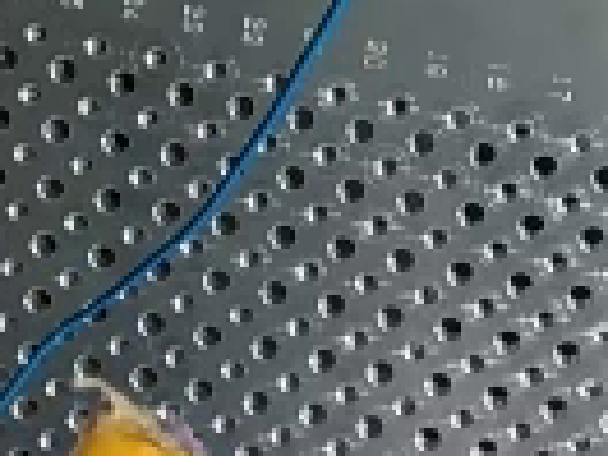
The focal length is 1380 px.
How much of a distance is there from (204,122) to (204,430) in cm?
10.8

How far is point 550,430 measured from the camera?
45.7cm

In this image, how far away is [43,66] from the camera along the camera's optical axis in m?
0.46

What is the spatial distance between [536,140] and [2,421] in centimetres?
21.2

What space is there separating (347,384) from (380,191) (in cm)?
6.8

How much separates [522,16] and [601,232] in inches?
2.93

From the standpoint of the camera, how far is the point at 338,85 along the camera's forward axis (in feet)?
1.46

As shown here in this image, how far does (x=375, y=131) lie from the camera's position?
0.45 metres

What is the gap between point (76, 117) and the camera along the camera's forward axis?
0.46 m

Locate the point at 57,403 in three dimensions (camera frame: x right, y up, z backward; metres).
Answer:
(-0.085, -0.061, -0.490)

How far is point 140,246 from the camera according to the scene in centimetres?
47.0

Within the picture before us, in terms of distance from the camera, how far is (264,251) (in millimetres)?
462

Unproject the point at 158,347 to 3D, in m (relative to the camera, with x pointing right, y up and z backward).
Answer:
(-0.049, -0.041, -0.477)

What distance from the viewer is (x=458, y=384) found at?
1.507ft

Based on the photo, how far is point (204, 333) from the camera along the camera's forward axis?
477mm

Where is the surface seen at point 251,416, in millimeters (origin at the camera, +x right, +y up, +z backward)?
(-18, -65, -477)
